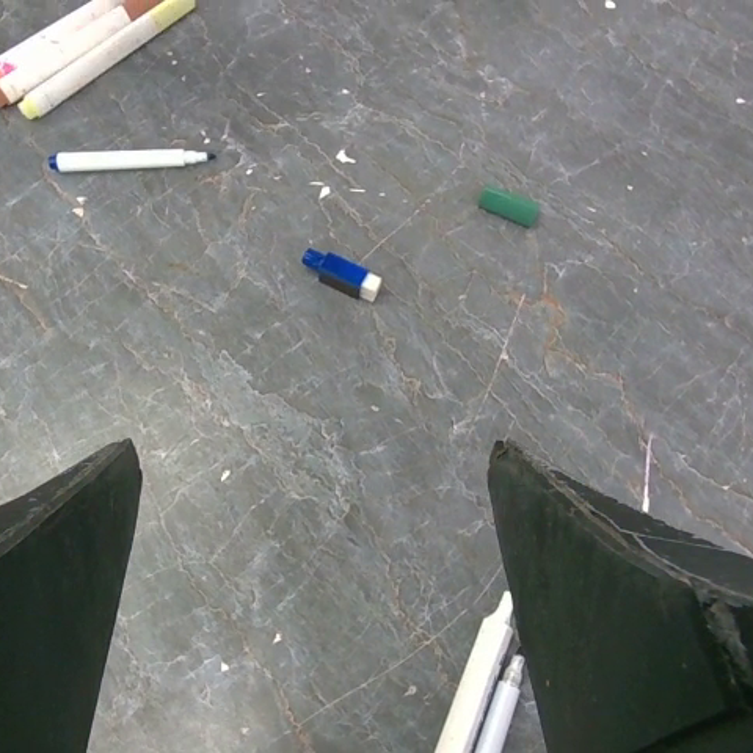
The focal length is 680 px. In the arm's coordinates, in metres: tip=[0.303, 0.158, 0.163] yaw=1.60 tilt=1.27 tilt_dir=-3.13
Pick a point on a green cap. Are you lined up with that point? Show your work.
Green cap: at (507, 204)
Spot straight below the gripper: (301, 551)
Offset right in the image ≈ 0.104 m
Offset up in the image ≈ 0.175 m
Image right, in the arm's axes = (cos(yaw), sin(yaw)) = (cos(1.60), sin(1.60)) = (-0.029, 1.000)
Image up, in the arm's axes = (-sin(yaw), cos(yaw)) = (-1.000, -0.029)
Move = offset right × image right + offset up × image up = 0.104 × (-0.029, 1.000) + 0.175 × (-1.000, -0.029) = (-0.178, 0.099) m
Goal = tip + move = (0.303, 0.158) + (-0.178, 0.099) = (0.125, 0.257) m
Length of the move = √((-0.178)² + 0.099²) = 0.204 m
Lined up (within 0.02 m)? 0.204 ≥ 0.02, so no
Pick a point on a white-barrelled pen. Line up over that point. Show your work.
White-barrelled pen: at (146, 157)
Spot straight below the gripper: (301, 551)
Offset right in the image ≈ -0.084 m
Offset up in the image ≈ 0.203 m
Image right, in the arm's axes = (cos(yaw), sin(yaw)) = (cos(1.60), sin(1.60)) = (-0.029, 1.000)
Image up, in the arm's axes = (-sin(yaw), cos(yaw)) = (-1.000, -0.029)
Move = offset right × image right + offset up × image up = -0.084 × (-0.029, 1.000) + 0.203 × (-1.000, -0.029) = (-0.201, -0.090) m
Goal = tip + move = (0.303, 0.158) + (-0.201, -0.090) = (0.102, 0.068) m
Length of the move = √((-0.201)² + (-0.090)²) = 0.220 m
Lined up to begin with (within 0.02 m)? 0.220 ≥ 0.02, so no
